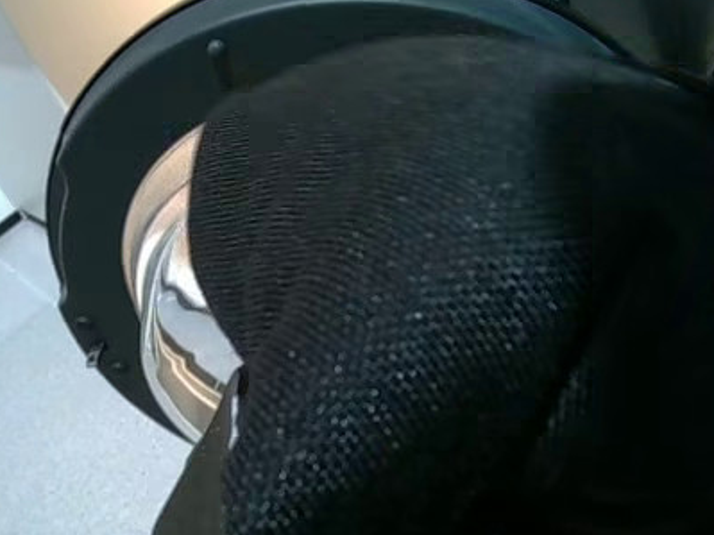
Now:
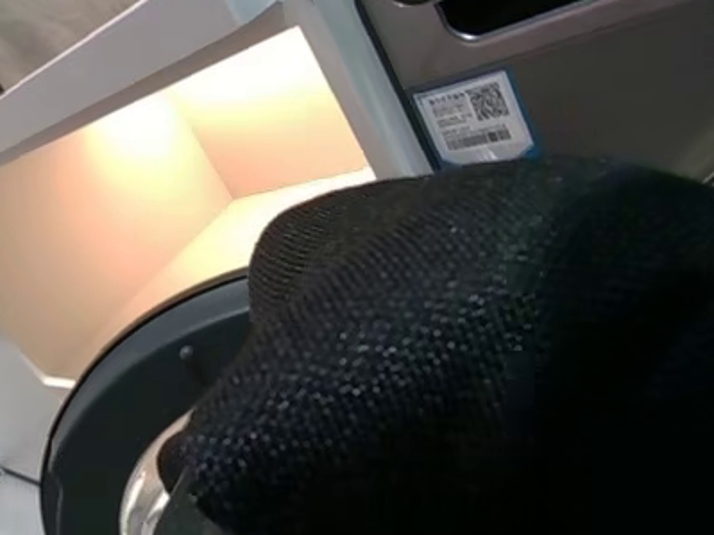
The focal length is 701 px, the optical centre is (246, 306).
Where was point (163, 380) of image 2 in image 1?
[184, 78]
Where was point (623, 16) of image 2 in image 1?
out of view
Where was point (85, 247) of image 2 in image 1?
out of view
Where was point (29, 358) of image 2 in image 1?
[58, 92]
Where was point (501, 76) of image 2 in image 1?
out of view
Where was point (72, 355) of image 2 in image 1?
hidden
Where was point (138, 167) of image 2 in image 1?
out of view
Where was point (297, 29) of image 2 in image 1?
out of view
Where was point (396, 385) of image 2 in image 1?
on the gripper
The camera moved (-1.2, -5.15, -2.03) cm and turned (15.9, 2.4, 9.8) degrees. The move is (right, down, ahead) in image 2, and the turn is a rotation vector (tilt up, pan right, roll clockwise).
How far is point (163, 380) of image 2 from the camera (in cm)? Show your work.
Match in image 1: (184, 78)
Lens distortion: small
Corrected for the turn = (184, 78) rotated by (-15.9, -2.4, -9.8) degrees = (138, 294)
Parallax in y = 294 - 380 = -86 px
Pixels from centre = 294 - 306 = -12 px
Depth = (focal length · move down - pixels from centre · move ahead) / parallax = (701 · (-5.15) - (-12) · (-2.03)) / (-86) = (-3610.15 - 24.36) / (-86) = -3634.51 / (-86) = 42.3 cm
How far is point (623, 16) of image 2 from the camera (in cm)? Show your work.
Match in image 1: out of view, so can't triangulate
Estimated depth ≈ 30.5 cm
